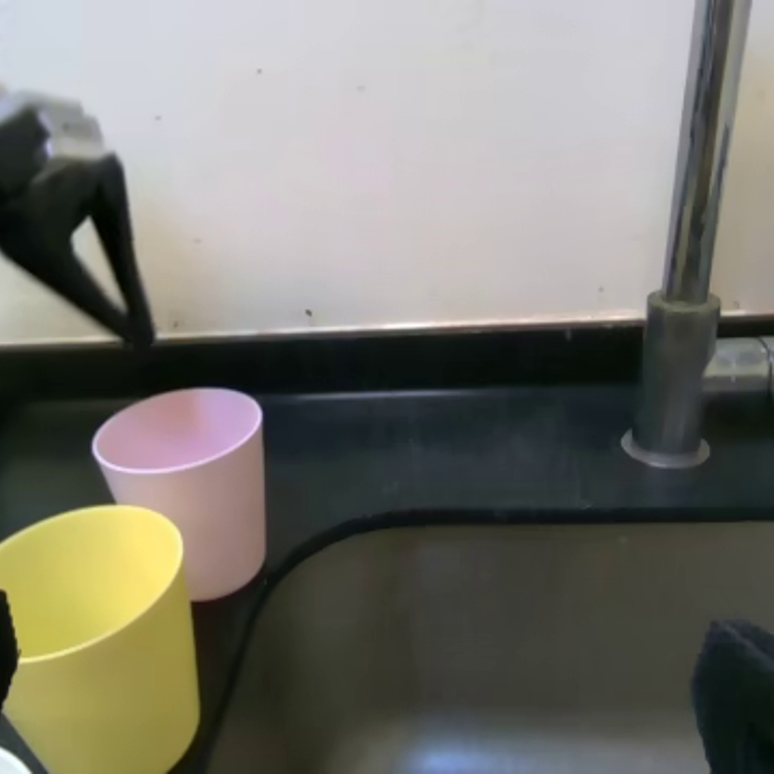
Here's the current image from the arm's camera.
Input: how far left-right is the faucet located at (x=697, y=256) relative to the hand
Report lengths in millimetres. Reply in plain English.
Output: For the faucet located at (x=697, y=256): 168 mm right.
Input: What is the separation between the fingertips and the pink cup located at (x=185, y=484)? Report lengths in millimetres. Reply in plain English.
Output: About 231 mm.
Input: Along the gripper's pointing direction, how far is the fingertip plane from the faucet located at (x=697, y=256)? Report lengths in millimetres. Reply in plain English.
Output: I'd say 308 mm.
